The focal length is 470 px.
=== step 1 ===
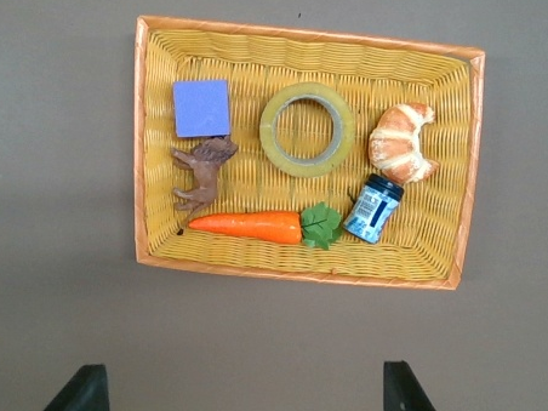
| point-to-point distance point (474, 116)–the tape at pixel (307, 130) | 195 millimeters. |
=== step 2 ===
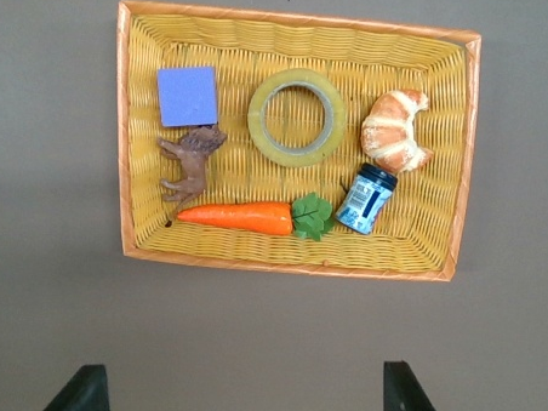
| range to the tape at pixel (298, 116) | 566 millimeters. |
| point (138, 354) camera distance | 623 millimeters. |
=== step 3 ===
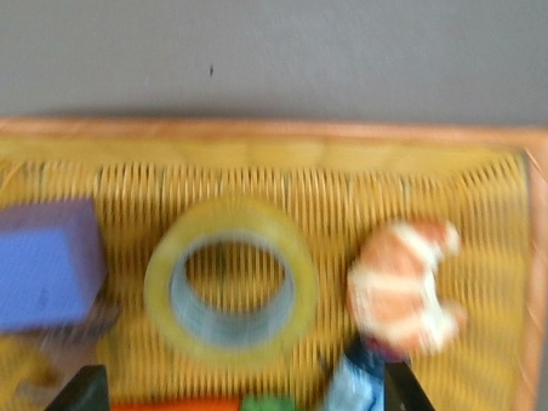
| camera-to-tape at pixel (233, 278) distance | 330 millimeters. |
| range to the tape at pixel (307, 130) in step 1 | 585 millimeters. |
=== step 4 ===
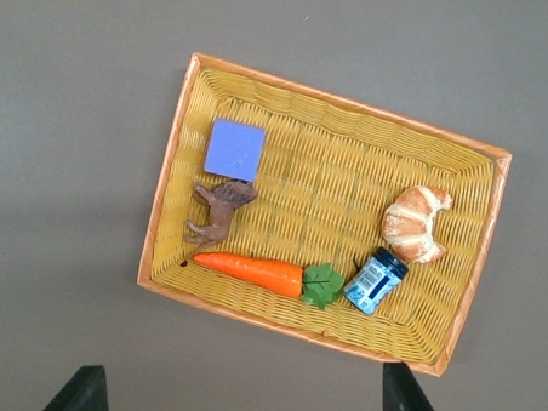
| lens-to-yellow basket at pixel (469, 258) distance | 555 millimeters. |
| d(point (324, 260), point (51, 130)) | 386 millimeters. |
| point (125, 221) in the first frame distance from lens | 603 millimeters. |
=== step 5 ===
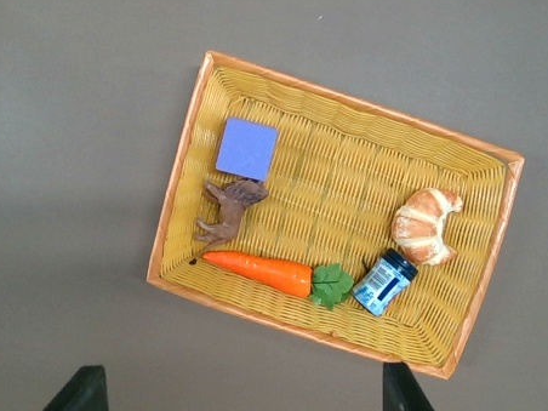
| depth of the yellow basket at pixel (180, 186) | 540 millimeters. |
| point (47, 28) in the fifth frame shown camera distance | 583 millimeters. |
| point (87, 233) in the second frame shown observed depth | 593 millimeters. |
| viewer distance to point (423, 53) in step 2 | 516 millimeters. |
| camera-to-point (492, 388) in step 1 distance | 646 millimeters. |
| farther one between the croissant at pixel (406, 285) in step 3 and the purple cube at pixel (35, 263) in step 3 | The croissant. |
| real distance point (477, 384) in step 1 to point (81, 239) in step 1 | 568 millimeters. |
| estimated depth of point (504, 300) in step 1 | 626 millimeters. |
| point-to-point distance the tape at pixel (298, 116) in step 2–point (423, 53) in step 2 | 158 millimeters. |
